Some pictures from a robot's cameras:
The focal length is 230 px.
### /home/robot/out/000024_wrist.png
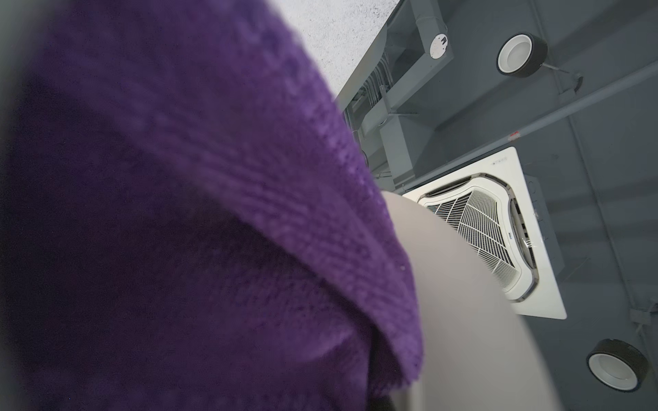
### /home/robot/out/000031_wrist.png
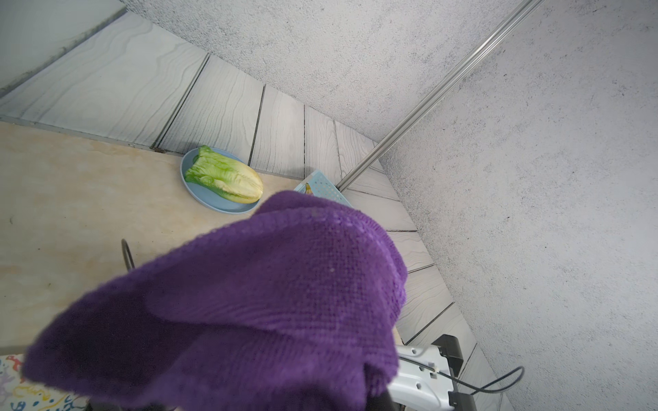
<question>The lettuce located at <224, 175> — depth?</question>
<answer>about 54.2 centimetres</answer>
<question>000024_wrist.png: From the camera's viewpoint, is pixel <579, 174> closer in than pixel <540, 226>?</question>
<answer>no</answer>
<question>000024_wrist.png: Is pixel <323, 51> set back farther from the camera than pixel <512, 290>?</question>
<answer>no</answer>
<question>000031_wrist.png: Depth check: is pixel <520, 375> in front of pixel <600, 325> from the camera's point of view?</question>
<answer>no</answer>
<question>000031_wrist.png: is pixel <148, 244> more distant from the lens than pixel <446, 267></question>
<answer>no</answer>
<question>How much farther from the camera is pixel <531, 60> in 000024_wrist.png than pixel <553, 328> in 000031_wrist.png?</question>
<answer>36.5 centimetres</answer>
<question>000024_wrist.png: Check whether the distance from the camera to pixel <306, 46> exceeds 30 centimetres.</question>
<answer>yes</answer>
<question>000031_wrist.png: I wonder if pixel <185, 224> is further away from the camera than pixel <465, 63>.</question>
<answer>no</answer>
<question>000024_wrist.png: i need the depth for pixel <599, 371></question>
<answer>about 97.6 centimetres</answer>
